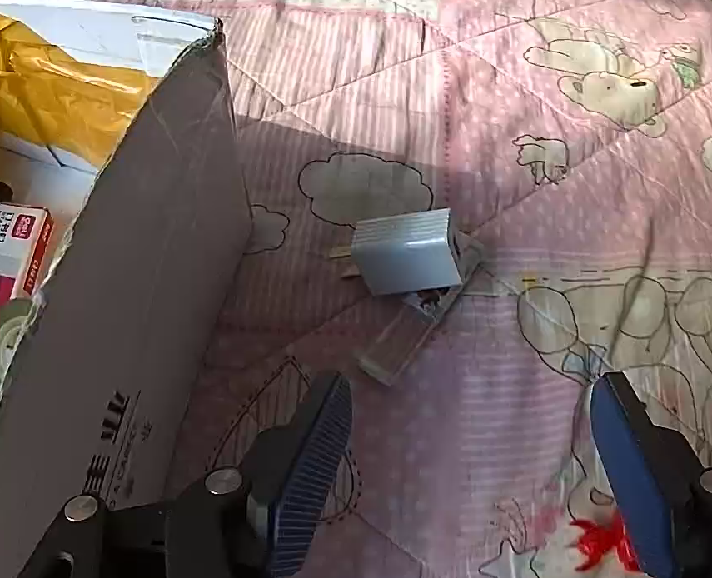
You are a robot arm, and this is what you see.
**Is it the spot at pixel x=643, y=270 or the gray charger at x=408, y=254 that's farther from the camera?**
spot at pixel x=643, y=270

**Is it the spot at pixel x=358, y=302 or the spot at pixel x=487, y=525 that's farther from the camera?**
spot at pixel x=358, y=302

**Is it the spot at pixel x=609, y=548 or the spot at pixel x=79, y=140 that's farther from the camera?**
spot at pixel x=79, y=140

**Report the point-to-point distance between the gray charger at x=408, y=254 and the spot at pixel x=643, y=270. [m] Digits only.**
0.138

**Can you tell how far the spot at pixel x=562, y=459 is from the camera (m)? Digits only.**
0.205

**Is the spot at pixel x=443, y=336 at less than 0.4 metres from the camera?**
yes

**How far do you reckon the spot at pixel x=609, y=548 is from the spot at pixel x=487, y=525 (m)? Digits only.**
0.059

